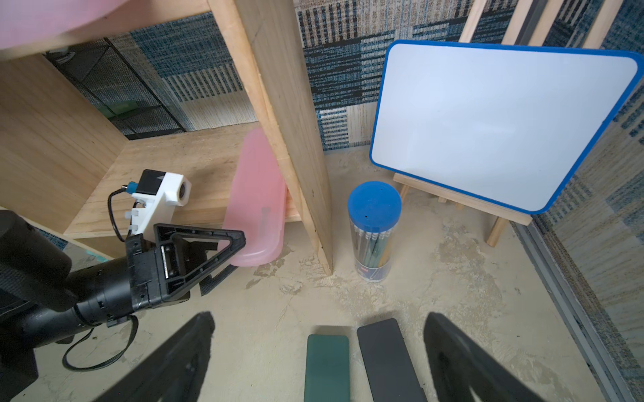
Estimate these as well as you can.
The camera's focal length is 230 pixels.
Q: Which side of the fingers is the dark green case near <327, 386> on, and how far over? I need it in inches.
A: 0.5 to the right
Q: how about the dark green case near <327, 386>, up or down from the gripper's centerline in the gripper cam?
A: down
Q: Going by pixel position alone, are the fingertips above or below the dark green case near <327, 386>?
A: above
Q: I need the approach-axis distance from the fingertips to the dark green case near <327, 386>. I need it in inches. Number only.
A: 5.0
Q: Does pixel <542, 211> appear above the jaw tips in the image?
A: yes
